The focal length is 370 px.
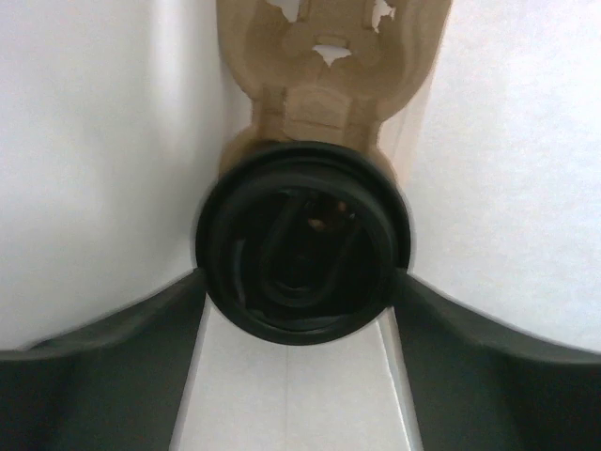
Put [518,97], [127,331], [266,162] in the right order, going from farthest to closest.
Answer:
[518,97]
[266,162]
[127,331]

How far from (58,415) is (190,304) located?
6.9cm

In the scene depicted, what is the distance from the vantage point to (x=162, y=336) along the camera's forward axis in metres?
0.108

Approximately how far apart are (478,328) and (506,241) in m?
0.141

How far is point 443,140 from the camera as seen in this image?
196 mm

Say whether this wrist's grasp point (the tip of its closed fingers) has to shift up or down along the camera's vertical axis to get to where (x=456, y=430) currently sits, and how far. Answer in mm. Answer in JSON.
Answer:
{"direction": "down", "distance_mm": 30}

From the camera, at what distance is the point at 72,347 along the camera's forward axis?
7.0cm

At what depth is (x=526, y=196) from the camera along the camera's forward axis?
0.608 feet

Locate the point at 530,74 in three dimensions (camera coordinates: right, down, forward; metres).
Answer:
(0.096, -0.065, 0.152)

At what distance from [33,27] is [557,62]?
0.211m

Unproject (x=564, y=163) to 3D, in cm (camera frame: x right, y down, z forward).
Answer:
(11.9, -3.0, 16.5)

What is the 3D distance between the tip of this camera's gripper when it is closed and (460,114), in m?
0.115

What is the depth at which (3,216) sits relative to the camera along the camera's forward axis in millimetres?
166

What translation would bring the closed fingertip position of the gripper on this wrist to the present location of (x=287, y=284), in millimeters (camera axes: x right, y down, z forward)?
(-4, 3, 1)

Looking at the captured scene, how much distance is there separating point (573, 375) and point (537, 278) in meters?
0.172

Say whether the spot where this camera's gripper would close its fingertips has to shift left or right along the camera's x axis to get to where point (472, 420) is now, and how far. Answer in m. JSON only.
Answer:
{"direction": "right", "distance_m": 0.040}

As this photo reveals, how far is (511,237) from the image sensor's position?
7.99 inches

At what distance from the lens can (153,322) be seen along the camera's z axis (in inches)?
3.94

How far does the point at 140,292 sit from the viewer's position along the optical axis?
229 mm

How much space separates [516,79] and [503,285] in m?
0.106

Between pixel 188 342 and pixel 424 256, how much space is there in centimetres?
14.7

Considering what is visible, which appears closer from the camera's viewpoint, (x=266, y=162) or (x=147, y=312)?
(x=147, y=312)

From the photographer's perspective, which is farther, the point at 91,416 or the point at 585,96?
the point at 585,96

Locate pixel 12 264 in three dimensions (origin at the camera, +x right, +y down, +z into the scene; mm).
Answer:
(-140, 17, 177)

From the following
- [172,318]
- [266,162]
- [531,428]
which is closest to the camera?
[531,428]

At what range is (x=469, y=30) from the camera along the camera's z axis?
0.156 meters
